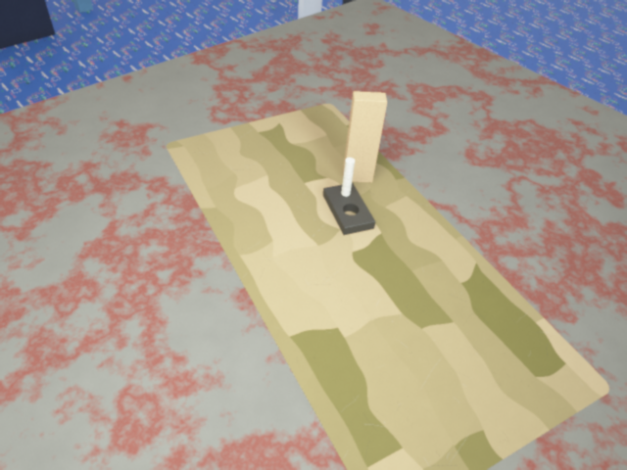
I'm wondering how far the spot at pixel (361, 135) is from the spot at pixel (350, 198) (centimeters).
around 8.5cm
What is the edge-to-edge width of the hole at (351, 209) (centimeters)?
around 2.2cm
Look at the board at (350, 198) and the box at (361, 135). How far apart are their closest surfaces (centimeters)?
around 1.7cm
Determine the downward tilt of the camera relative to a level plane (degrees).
around 46 deg
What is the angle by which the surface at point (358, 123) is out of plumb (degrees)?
around 0 deg
